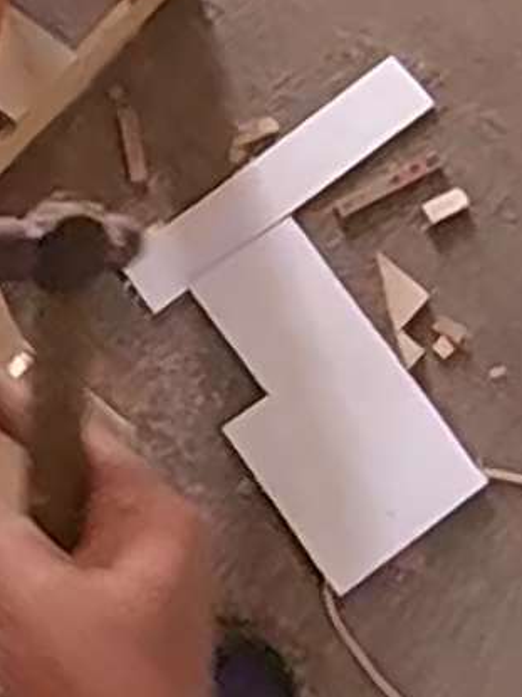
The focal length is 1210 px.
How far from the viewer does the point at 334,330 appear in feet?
4.862

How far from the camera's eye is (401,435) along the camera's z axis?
1.460 meters

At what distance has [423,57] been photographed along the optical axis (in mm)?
1596

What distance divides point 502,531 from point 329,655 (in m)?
0.248

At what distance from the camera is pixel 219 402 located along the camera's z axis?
58.00 inches

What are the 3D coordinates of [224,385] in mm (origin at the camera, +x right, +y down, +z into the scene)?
(-46, 44, 1478)

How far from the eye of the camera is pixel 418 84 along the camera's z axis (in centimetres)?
157.0

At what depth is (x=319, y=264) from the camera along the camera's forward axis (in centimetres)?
150.5

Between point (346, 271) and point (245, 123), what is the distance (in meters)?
0.233

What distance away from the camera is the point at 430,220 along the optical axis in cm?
154.1

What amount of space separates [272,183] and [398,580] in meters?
0.505

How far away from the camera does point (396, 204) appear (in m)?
1.542

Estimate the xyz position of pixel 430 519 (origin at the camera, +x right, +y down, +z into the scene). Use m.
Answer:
(0.196, 0.197, 1.456)

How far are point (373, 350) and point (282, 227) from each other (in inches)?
7.61

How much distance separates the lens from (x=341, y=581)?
142.8cm

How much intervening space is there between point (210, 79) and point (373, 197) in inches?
10.42

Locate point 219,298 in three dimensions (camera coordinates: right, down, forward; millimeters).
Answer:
(-53, -64, 1504)

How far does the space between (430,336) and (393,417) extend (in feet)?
0.371
